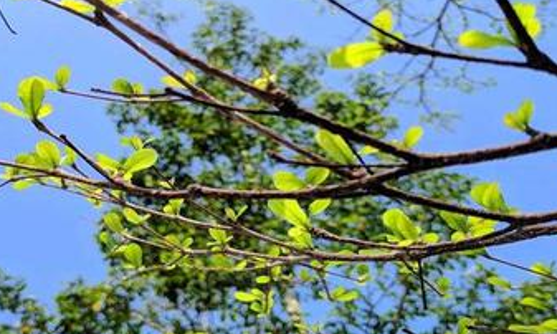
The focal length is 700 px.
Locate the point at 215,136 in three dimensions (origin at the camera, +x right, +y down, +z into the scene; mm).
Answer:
(-652, -315, 7247)

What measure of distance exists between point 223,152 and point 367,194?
638 cm

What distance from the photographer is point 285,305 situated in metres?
7.04

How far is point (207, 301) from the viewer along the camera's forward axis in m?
6.98

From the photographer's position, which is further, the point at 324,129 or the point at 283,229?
the point at 283,229

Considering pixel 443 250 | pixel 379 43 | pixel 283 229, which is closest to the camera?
pixel 379 43

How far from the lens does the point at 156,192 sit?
102 centimetres

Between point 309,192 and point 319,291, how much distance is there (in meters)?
0.98

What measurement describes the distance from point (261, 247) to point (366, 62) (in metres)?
5.53

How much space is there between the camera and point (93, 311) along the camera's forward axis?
6705 mm

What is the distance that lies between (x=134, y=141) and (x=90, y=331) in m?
5.68

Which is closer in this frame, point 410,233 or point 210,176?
point 410,233

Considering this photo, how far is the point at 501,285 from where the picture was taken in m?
1.82

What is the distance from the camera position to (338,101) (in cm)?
729

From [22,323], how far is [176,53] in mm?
6870

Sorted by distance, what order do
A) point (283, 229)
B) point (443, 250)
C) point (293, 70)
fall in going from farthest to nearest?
point (293, 70), point (283, 229), point (443, 250)

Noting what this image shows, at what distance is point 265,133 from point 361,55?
0.18 metres

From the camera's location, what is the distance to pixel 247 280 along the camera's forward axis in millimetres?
6773

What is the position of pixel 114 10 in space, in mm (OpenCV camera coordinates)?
(-175, -167, 735)

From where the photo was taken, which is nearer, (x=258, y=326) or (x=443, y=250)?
(x=443, y=250)

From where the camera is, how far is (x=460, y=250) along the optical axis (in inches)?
49.3

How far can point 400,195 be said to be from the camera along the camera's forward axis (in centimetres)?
95

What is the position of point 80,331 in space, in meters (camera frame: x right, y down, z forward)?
(-1.91, 1.59, 6.73)
